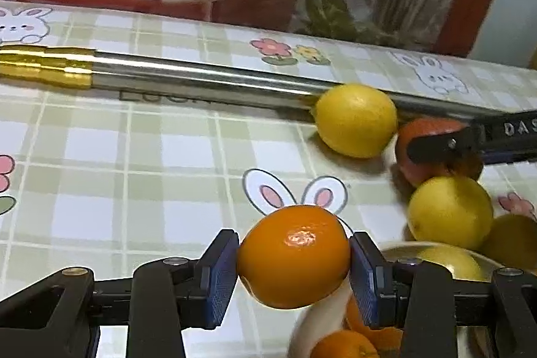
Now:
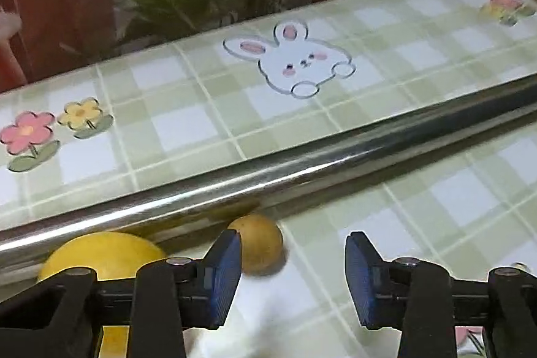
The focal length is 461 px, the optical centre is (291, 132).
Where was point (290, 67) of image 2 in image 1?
[432, 77]
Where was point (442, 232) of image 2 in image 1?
[513, 175]
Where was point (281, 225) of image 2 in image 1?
hidden
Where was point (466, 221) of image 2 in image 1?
[525, 176]
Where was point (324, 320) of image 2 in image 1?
hidden
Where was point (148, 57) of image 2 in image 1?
[345, 42]
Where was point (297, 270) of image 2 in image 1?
hidden
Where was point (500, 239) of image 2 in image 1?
out of view
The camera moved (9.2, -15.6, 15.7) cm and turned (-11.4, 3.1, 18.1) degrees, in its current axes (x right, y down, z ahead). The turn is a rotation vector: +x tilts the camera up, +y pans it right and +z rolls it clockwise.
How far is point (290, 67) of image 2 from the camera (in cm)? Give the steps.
In image 1: (432, 77)
Lens distortion: too large to triangulate
Depth by eye ≈ 32.9 cm
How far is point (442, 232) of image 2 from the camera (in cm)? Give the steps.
In image 1: (513, 175)
Lens distortion: too large to triangulate
Depth by eye ≈ 24.1 cm
